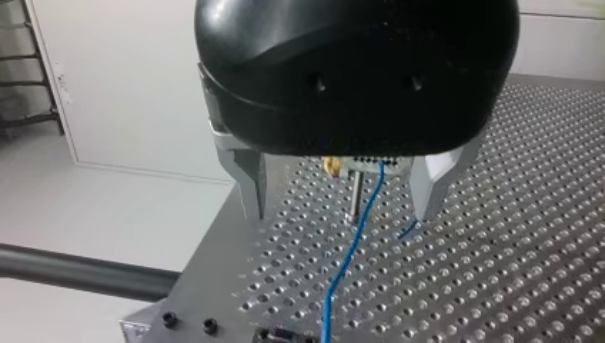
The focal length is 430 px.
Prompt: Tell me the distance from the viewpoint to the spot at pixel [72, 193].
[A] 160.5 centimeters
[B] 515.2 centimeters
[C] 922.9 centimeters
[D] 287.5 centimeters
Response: [A] 160.5 centimeters

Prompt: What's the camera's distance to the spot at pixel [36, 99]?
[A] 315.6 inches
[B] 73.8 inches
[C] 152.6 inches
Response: [B] 73.8 inches

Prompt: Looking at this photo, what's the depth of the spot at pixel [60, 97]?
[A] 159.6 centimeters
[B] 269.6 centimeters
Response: [A] 159.6 centimeters

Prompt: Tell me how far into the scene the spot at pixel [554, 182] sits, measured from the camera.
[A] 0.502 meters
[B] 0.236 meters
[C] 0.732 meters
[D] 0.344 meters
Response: [A] 0.502 meters

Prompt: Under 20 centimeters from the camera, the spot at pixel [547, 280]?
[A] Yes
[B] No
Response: [B] No

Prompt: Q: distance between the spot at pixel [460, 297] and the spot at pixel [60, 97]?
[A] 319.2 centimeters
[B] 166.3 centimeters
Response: [B] 166.3 centimeters

